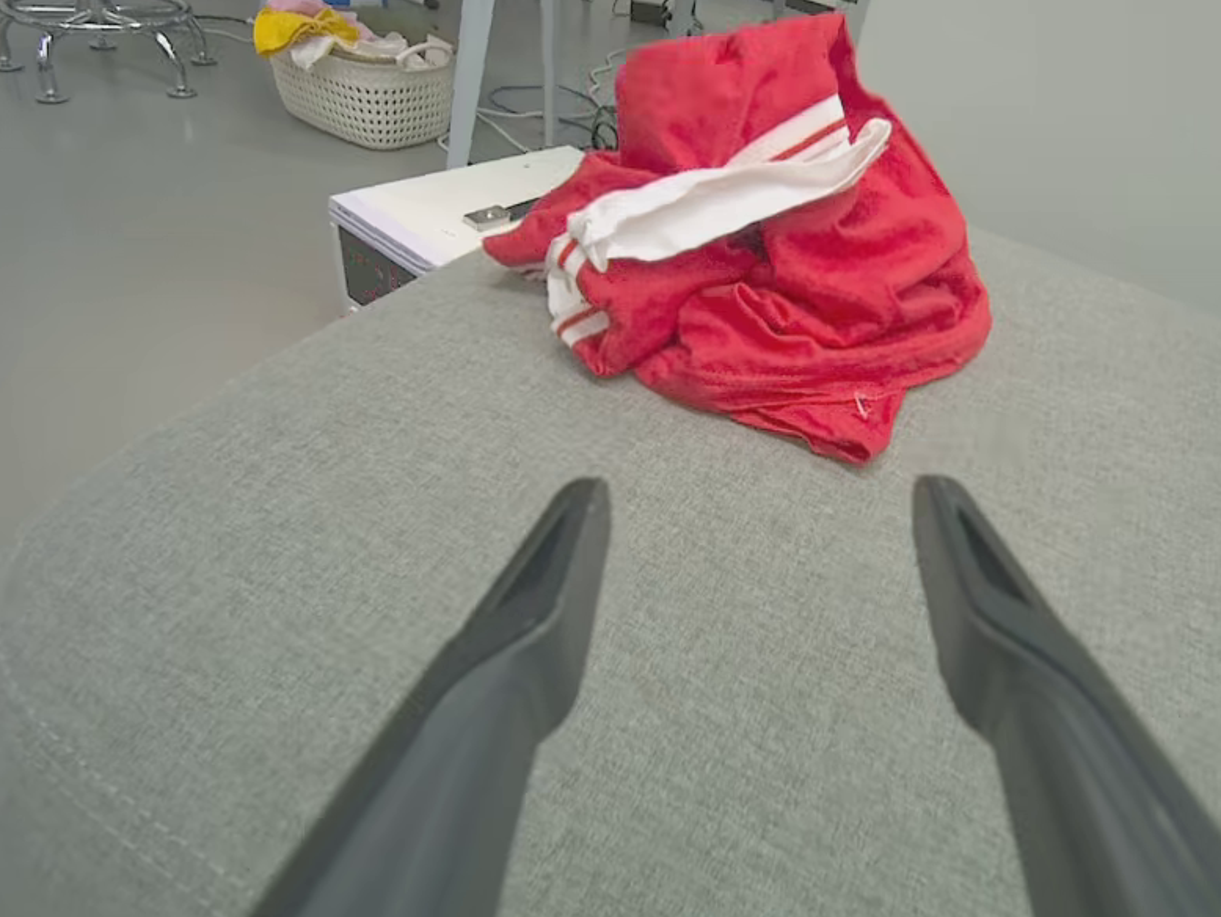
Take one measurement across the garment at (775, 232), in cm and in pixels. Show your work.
Real span ≈ 13.9 cm
Edge pixels: (638, 375), (892, 112)
Span in the image = √((892 - 638)² + (375 - 112)²) = 366 px
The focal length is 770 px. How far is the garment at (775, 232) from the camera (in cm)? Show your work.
Distance from the camera = focal length × real span / span in the image = 770 × 13.9 / 366 = 29.2 cm
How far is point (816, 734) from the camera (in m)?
0.200
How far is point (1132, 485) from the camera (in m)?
0.285
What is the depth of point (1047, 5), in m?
0.611
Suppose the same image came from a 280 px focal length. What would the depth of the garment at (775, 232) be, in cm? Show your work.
Distance from the camera = focal length × real span / span in the image = 280 × 13.9 / 366 = 10.6 cm
